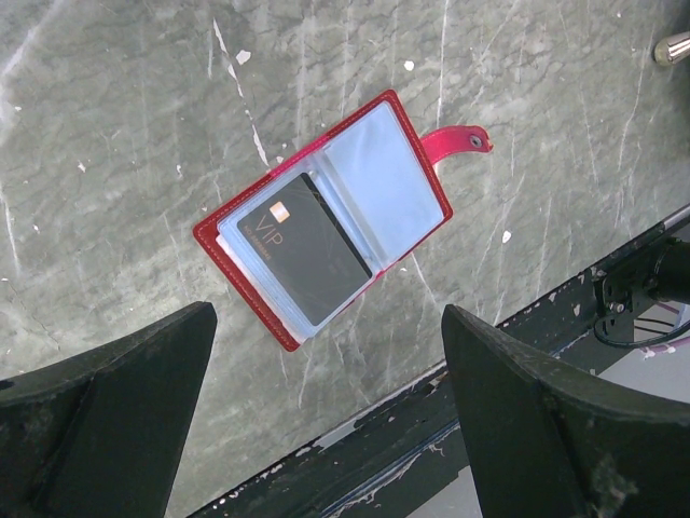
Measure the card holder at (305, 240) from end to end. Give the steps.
True span ≈ 17.9 cm
Opposite edges: (240, 292), (443, 129)
Span in the image = sqrt((443 - 240)^2 + (292 - 129)^2) = 260 px
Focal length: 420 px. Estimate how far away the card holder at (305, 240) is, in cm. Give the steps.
Distance from the camera = focal length * true span / span in the image = 420 * 17.9 / 260 = 28.9 cm
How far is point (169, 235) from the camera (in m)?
0.240
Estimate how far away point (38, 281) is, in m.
0.216
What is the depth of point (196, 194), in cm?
24.2
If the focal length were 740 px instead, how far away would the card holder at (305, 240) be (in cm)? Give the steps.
Distance from the camera = focal length * true span / span in the image = 740 * 17.9 / 260 = 50.9 cm
